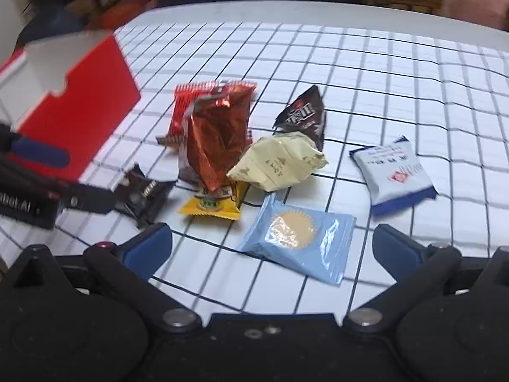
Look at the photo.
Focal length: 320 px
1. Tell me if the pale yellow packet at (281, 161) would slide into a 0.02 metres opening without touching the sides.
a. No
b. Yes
a
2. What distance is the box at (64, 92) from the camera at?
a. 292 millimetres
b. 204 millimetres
a
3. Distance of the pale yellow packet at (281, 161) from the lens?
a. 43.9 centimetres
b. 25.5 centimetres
b
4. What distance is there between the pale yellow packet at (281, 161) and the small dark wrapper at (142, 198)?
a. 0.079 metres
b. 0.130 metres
b
